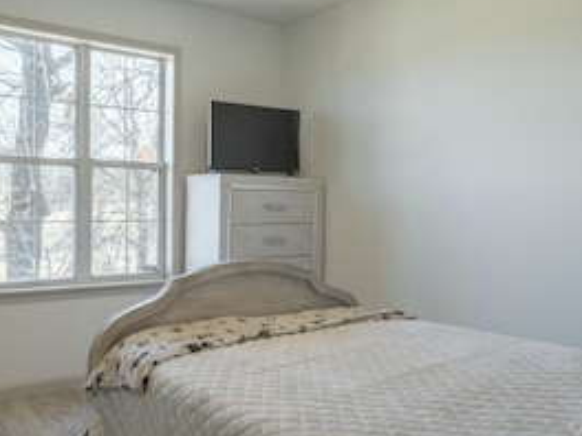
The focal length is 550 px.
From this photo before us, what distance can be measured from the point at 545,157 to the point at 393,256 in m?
1.02

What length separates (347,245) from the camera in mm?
3927

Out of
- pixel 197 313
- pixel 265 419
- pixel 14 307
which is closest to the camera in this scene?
pixel 265 419

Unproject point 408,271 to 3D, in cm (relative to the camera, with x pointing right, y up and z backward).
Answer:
(66, -33, -360)

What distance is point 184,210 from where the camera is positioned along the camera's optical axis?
3.74 metres

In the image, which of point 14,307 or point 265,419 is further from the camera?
point 14,307

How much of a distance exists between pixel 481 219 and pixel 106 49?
7.99ft

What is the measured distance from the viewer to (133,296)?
348cm

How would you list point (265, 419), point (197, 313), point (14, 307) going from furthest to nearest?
point (14, 307)
point (197, 313)
point (265, 419)

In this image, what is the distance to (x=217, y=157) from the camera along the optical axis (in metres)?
3.66

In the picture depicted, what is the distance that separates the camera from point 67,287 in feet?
10.3

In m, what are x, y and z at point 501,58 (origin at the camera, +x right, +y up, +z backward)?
(1.05, 0.85, -3.21)

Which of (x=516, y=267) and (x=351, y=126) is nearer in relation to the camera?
(x=516, y=267)

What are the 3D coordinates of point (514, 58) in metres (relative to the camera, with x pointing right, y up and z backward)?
(1.10, 0.84, -3.17)

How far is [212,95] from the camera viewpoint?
153 inches

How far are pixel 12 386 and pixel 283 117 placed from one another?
255 cm

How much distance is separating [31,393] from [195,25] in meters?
2.63

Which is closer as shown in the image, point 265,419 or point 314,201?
point 265,419

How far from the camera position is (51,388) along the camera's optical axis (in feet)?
10.1

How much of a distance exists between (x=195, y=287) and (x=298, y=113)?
7.82 ft

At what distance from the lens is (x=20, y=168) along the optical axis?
9.87ft

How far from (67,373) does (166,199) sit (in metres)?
1.30

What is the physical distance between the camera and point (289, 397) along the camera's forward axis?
4.71ft
